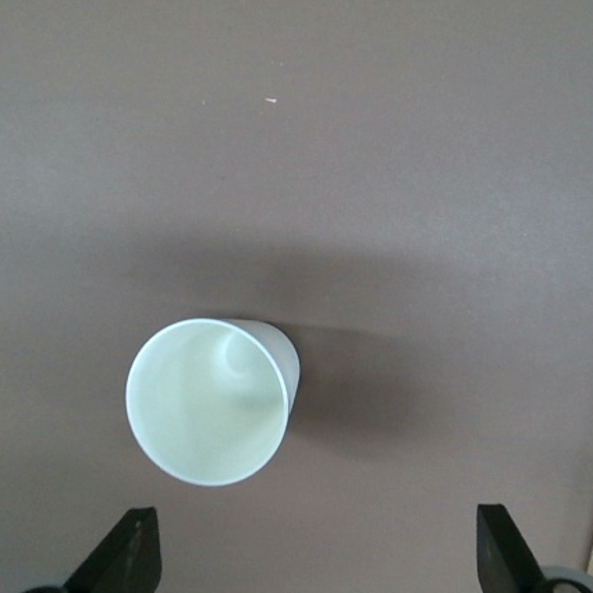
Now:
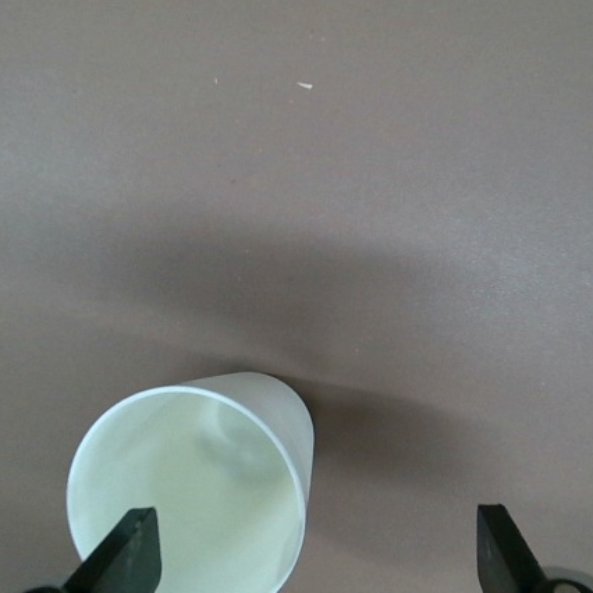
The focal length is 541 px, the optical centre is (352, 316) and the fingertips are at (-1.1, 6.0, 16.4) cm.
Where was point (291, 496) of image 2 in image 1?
[282, 409]
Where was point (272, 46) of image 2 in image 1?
[243, 72]
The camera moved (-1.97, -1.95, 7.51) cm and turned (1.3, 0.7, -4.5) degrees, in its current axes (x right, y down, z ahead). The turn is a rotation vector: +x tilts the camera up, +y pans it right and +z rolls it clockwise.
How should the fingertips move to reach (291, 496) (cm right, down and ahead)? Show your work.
Match in image 1: (282, 409)
Lens distortion: small
With the camera's turn undone = (282, 409) rotated by (-1.3, -0.7, 4.5) degrees = (267, 416)
Shift in y = 416 - 496 = -80 px
Pixels from centre = 416 - 316 = 100 px
Depth = (focal length * move down - pixels from centre * move ahead) / shift = (541 * (-1.95) - 100 * 7.51) / (-80) = (-1054.95 - 751) / (-80) = -1805.95 / (-80) = 22.6 cm
Right of the camera = (x - centre x) * depth / focal length = (291 - 352) * 22.6 / 541 = -2.5 cm
Down from the camera = (y - centre y) * depth / focal length = (496 - 316) * 22.6 / 541 = 7.5 cm
From the fingertips = (right, down, depth) - fingertips = (-2.5, 7.5, 22.6) - (-1.1, 6.0, 16.4) = (-1.4, 1.5, 6.2) cm
Between the fingers? no
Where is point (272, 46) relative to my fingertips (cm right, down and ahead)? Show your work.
Match in image 1: (243, 72)
Lens distortion: small
With the camera's turn undone = (243, 72) rotated by (-1.3, -0.7, 4.5) degrees = (256, 78)
Shift in y = 78 - 46 = 32 px
Pixels from centre = 78 - 316 = -238 px
Depth = (focal length * move down - pixels from centre * move ahead) / shift = (541 * (-1.95) - (-238) * 7.51) / 32 = (-1054.95 - (-1787.38)) / 32 = 732.43 / 32 = 22.9 cm
Right of the camera: about -3.5 cm
Down from the camera: about -11.6 cm
From the fingertips = (right, down, depth) - fingertips = (-3.5, -11.6, 22.9) - (-1.1, 6.0, 16.4) = (-2.4, -17.6, 6.5) cm
Between the fingers? no
